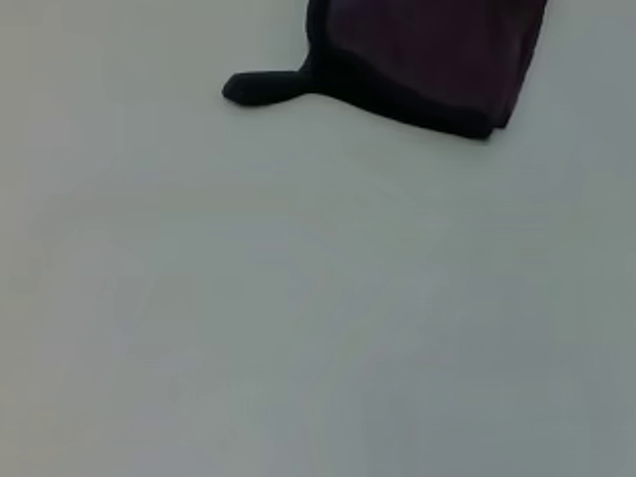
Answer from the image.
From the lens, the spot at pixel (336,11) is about 60.9 centimeters away.
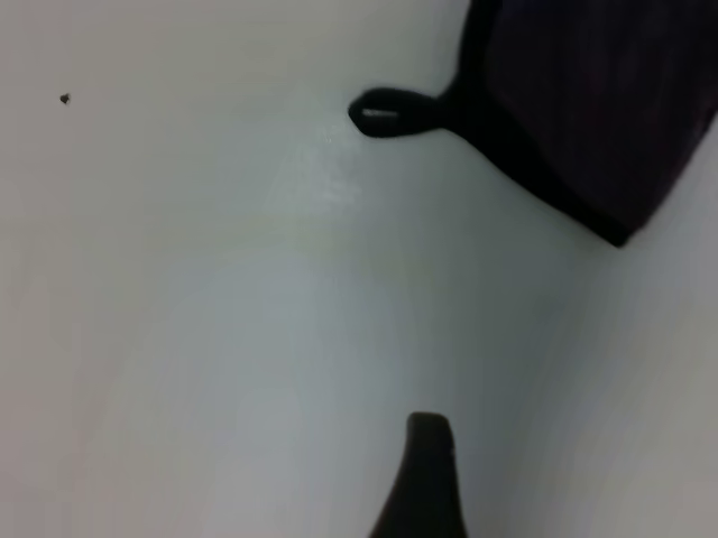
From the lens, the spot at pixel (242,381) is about 32.6 centimeters away.
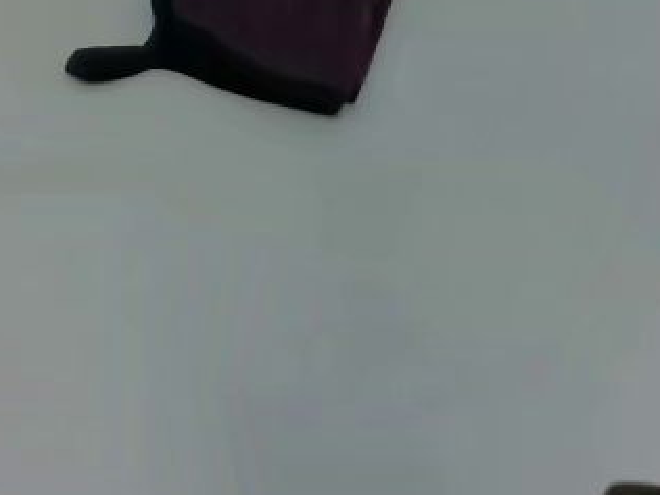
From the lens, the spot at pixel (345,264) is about 56.0 centimeters away.
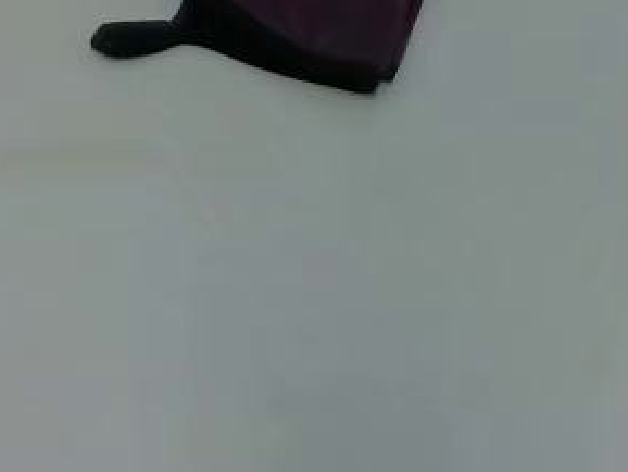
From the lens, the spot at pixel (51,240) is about 54.9 centimeters away.
